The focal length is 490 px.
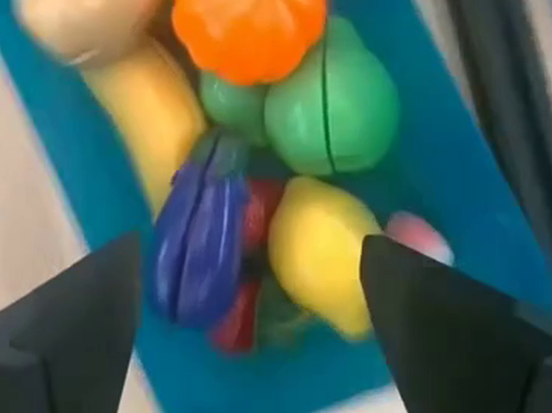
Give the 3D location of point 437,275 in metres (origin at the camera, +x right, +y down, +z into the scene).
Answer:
(0.027, 0.012, 0.090)

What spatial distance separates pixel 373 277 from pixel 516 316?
0.104 feet

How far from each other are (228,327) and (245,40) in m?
0.097

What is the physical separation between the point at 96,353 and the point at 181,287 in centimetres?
9.4

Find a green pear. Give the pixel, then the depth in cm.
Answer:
(335, 107), 17.0 cm

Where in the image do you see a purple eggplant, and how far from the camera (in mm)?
(203, 233), 166 mm

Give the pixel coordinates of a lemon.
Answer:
(327, 257)

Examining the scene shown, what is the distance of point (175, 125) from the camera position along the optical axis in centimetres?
18.2

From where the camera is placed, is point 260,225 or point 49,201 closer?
point 260,225

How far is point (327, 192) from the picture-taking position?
0.597 feet

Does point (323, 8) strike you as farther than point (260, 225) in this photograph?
No

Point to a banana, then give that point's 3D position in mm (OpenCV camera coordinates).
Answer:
(151, 107), at (-47, -37, 179)

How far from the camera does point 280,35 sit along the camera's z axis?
154 millimetres

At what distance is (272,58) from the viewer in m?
0.158

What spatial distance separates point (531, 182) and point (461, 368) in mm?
143

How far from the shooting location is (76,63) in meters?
0.168

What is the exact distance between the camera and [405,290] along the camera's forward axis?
9.3cm

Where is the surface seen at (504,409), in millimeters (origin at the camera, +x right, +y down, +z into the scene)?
(30, 27, 71)

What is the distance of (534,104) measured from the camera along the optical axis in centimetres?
19.7

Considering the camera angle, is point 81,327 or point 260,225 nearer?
point 81,327

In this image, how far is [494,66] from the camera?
0.196 m
